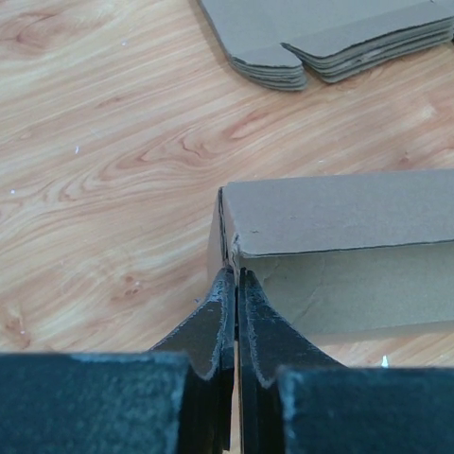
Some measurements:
Prompt: Can you see if the box at column 439, row 203 is left of the fingertips?
Response: nope

Prompt: Estimate how much forward motion is left before the fingertips draw even with the box at column 439, row 203. Give it in cm. Round it.
Response: About 3 centimetres.

